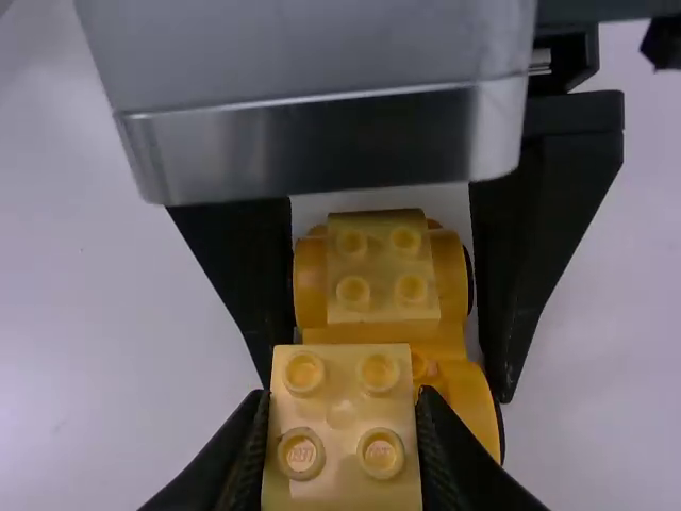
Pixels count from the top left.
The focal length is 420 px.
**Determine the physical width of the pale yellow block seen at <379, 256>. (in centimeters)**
3.1

